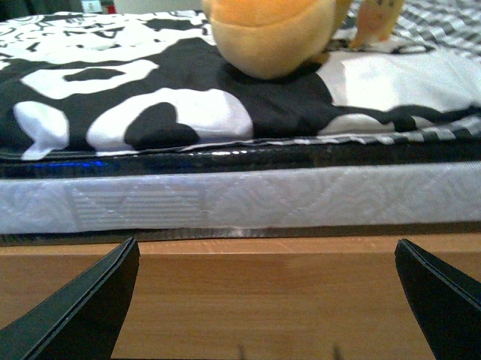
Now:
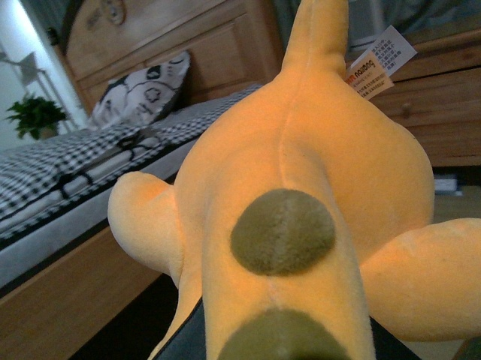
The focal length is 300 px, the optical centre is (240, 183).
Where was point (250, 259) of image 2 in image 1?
moved
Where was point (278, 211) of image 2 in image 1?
moved
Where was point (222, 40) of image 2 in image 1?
out of view
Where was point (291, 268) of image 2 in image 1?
moved
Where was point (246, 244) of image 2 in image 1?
moved
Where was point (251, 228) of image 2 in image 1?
moved
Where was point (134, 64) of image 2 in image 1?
out of view
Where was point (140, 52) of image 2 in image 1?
out of view
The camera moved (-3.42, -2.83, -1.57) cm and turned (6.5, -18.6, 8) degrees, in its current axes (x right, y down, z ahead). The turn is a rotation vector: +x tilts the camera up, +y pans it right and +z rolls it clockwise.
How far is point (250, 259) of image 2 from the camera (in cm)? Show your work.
Match in image 1: it moved, so can't triangulate
Depth by eye ≈ 6.2 cm
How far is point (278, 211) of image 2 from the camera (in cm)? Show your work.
Match in image 1: it moved, so can't triangulate
Depth by eye ≈ 6.2 cm
